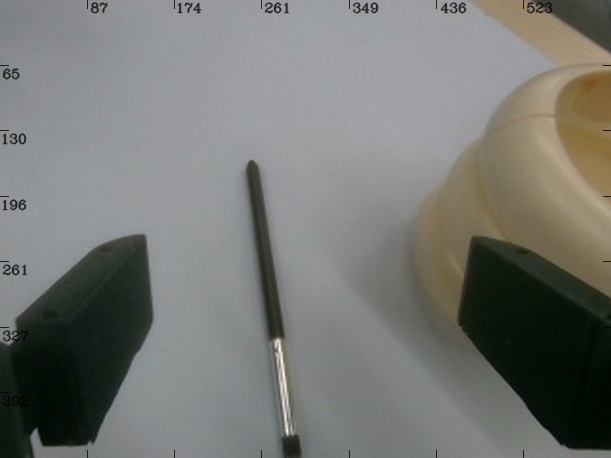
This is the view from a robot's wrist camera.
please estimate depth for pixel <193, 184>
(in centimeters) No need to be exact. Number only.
22

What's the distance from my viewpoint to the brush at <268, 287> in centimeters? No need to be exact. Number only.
20

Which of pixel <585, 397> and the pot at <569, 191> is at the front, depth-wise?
pixel <585, 397>

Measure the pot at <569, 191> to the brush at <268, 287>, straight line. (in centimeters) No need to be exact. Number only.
13

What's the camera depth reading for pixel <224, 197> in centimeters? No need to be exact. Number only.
22

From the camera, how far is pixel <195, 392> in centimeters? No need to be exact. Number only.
18

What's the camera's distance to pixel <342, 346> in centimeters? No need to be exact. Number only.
20

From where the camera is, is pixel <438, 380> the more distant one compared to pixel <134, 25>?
no

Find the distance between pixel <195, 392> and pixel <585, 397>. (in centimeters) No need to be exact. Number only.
15

